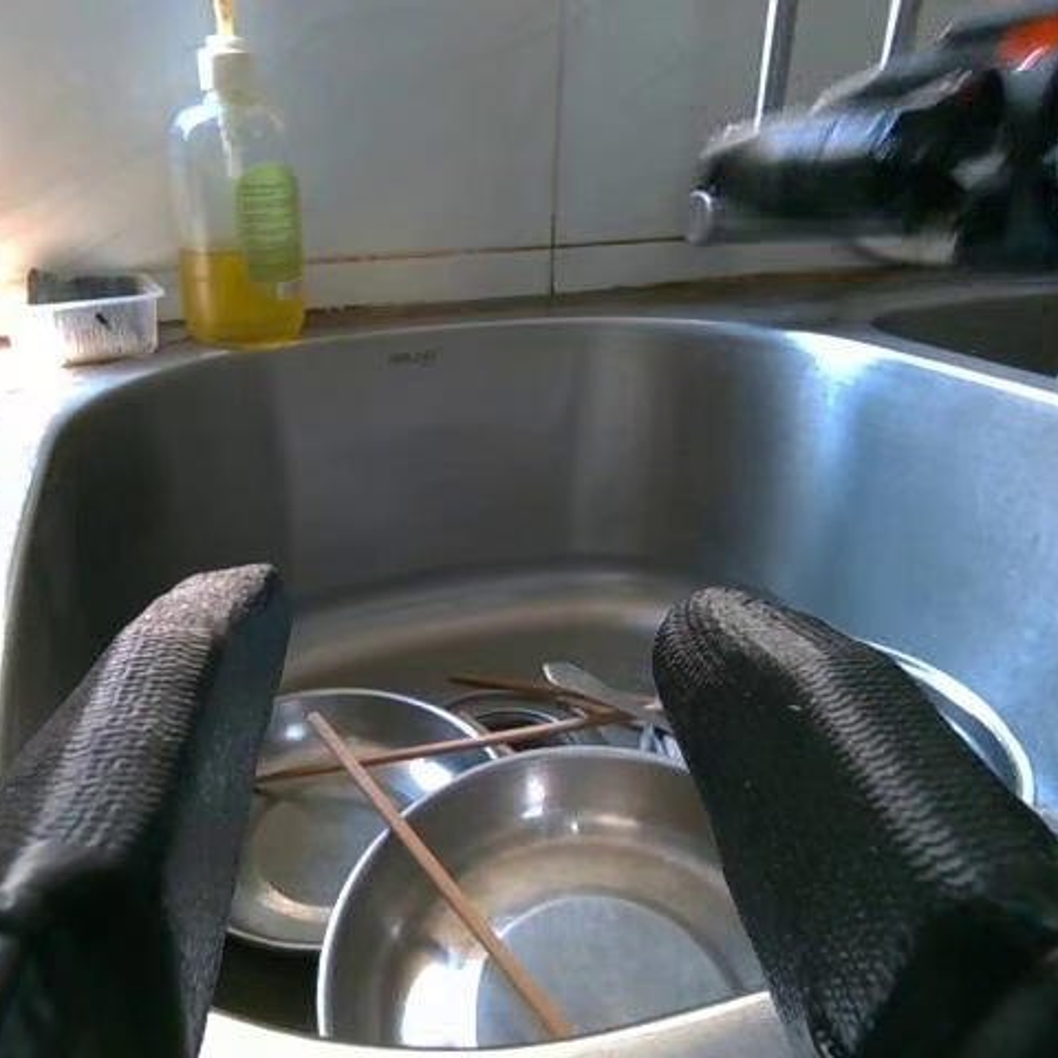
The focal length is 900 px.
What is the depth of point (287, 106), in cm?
53.8
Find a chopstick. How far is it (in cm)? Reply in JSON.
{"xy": [459, 902], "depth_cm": 32.5}
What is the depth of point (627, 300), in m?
0.616
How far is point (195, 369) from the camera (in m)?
0.493
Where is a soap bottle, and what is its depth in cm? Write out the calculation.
Location: (234, 177)
Opposite edges: (175, 195), (296, 185)
Apparent size = √((296 − 175)² + (195 − 185)²) = 121 px
Real size ≈ 6.6 cm
Depth = focal length × real size ÷ apparent size = 900 × 6.6 ÷ 121 = 49.1 cm
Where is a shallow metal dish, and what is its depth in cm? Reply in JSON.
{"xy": [580, 847], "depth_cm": 35.9}
